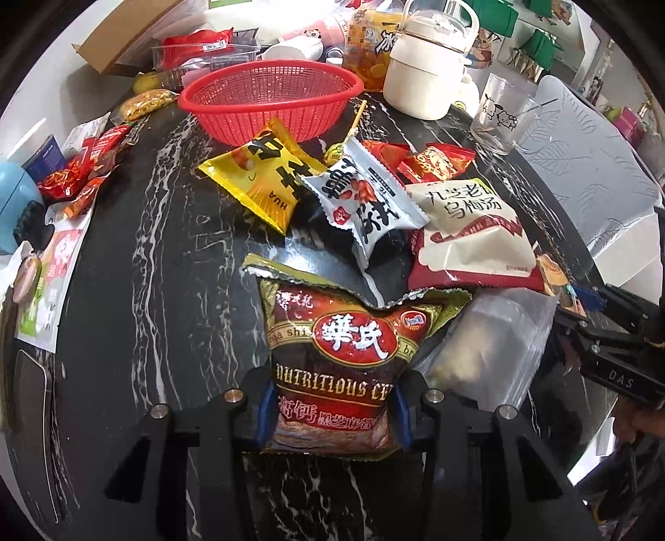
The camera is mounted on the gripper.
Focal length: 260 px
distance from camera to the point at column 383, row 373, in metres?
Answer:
0.077 m.
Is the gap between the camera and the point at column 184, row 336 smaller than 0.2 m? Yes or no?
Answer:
Yes.
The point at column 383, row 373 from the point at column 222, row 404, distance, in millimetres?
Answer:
Best guess: 53 mm.
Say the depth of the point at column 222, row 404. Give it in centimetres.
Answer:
7.0 cm from the camera.
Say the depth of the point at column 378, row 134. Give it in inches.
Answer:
9.6 in from the camera.
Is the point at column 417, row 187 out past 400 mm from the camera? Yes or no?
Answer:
No.
